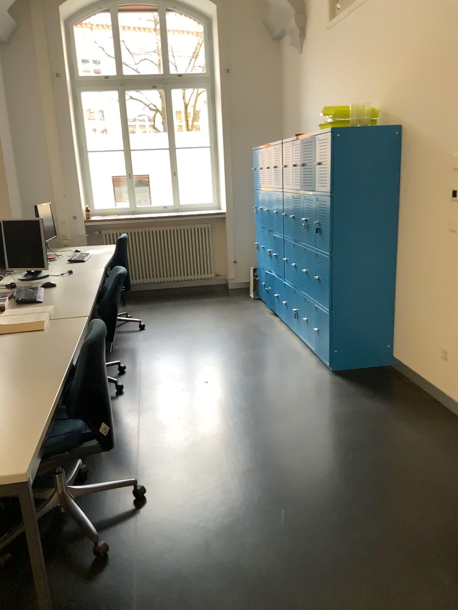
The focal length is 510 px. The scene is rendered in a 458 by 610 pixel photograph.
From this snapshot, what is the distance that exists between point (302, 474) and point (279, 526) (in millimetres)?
414

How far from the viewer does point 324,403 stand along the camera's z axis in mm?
3299

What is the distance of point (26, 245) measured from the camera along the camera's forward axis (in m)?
4.12

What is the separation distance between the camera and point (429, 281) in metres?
3.25

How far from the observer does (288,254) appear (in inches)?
176

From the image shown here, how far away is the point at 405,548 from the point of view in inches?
79.4

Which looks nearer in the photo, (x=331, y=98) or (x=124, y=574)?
(x=124, y=574)

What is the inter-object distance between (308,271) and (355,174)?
88 centimetres

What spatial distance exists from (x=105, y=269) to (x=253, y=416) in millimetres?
1966

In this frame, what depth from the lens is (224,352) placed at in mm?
4297

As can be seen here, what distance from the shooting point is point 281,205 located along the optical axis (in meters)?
4.48

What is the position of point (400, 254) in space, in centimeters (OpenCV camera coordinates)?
(123, -31, 362)

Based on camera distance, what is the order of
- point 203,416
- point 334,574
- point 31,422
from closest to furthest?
point 31,422
point 334,574
point 203,416

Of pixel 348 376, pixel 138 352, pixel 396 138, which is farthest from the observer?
pixel 138 352

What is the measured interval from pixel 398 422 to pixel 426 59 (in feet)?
7.08

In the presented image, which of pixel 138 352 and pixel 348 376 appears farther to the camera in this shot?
pixel 138 352

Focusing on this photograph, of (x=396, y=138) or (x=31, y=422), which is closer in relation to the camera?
(x=31, y=422)

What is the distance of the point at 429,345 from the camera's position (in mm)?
3311

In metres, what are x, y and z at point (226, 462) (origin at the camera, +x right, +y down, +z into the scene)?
(-0.01, 0.86, 2.67)

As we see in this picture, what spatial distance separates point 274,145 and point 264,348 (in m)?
1.91

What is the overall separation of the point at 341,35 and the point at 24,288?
3253 millimetres

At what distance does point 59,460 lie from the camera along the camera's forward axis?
2412 millimetres

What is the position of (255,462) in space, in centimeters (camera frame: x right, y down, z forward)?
(14, 86, 266)
